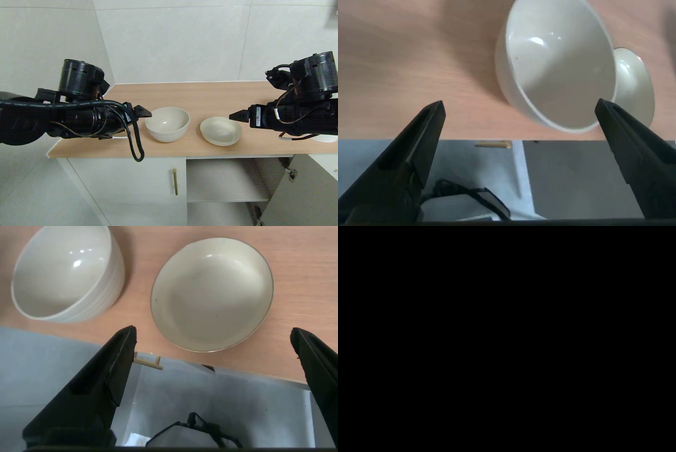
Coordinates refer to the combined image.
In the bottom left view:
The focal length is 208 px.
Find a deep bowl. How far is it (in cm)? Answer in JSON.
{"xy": [65, 271], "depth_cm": 30.3}
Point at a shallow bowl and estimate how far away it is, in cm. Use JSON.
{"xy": [213, 294], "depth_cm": 26.5}
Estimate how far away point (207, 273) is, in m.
0.28
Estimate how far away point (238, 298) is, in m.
0.26
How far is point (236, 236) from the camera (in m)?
0.29
